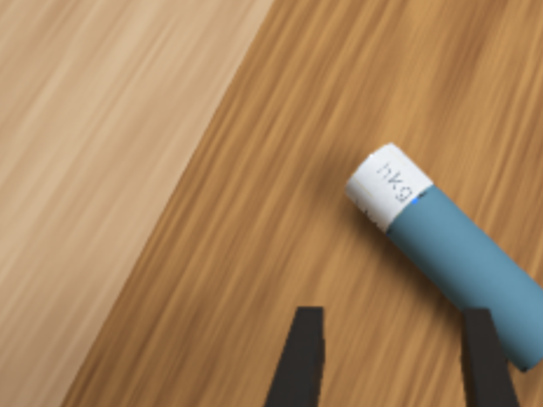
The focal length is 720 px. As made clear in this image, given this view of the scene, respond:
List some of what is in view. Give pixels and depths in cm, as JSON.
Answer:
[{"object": "battery", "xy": [457, 256], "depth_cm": 13.5}]

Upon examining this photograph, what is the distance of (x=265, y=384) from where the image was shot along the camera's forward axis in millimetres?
150

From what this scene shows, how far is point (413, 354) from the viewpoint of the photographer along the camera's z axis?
0.480 ft

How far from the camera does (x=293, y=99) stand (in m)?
0.164

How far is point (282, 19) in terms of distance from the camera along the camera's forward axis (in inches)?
6.68

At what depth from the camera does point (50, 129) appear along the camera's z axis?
0.172 meters

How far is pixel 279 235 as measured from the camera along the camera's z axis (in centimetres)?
15.7

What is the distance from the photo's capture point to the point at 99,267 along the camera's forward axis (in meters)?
0.162
